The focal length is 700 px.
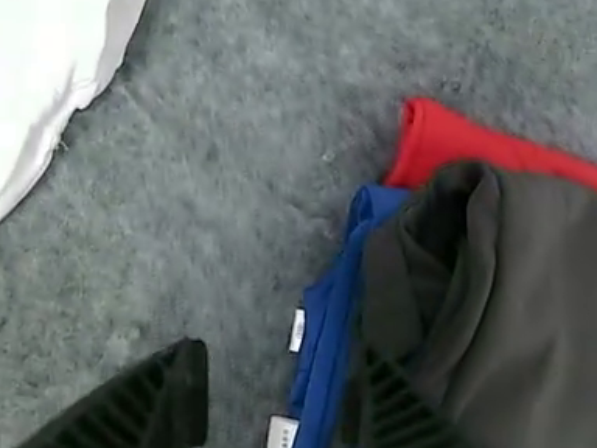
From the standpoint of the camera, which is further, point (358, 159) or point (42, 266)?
point (358, 159)

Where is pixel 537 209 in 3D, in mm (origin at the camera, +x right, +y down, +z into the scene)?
(67, -4, 204)

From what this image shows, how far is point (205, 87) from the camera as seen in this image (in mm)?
233

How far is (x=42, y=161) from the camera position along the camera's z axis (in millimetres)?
216

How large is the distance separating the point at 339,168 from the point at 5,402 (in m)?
0.136

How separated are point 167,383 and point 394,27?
0.174 m

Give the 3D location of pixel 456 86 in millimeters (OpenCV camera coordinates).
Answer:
(56, -49, 258)

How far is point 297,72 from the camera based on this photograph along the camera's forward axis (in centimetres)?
24.2

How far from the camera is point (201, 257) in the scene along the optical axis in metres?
0.235

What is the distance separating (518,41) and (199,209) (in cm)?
13.2

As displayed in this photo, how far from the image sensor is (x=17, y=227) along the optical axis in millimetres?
218

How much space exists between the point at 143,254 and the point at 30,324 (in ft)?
0.139

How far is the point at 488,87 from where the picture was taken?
26.2 centimetres

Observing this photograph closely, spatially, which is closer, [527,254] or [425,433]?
[425,433]

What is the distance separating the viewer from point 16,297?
0.219 m

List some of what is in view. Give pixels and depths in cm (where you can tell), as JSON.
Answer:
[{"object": "blue shirt", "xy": [325, 341], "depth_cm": 21.3}, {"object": "red shirt", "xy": [488, 154]}, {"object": "dark grey printed shirt", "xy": [551, 341], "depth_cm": 22.0}]

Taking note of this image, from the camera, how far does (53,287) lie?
0.222m

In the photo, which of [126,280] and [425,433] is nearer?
[425,433]
